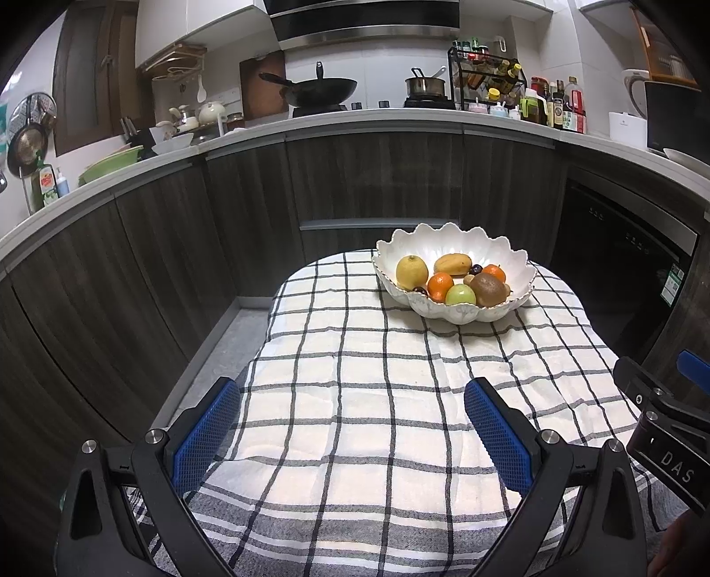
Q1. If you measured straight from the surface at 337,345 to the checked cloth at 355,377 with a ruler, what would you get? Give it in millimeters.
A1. 67 mm.

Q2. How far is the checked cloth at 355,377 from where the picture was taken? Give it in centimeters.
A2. 33.4 cm.

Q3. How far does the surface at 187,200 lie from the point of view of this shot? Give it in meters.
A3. 0.839 m.

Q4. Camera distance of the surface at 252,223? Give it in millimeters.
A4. 1009 mm.

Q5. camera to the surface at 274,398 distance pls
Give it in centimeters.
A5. 31.1 cm.

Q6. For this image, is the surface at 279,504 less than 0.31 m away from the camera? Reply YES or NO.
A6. YES.

